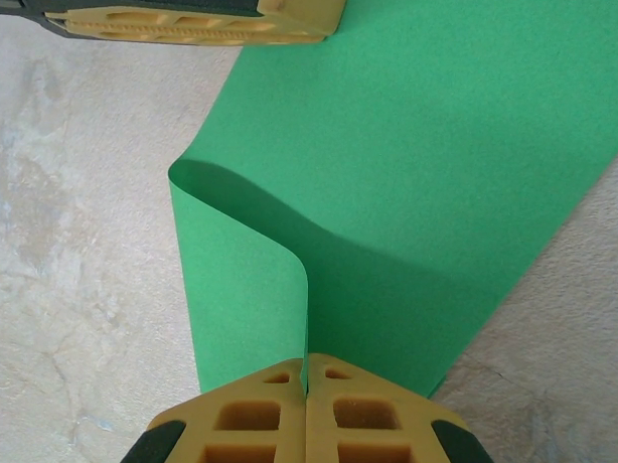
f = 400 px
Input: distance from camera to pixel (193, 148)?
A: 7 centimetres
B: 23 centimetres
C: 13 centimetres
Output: C
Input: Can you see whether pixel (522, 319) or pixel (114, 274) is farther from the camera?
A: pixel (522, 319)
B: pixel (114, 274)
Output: B
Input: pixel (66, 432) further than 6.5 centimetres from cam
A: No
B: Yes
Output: B
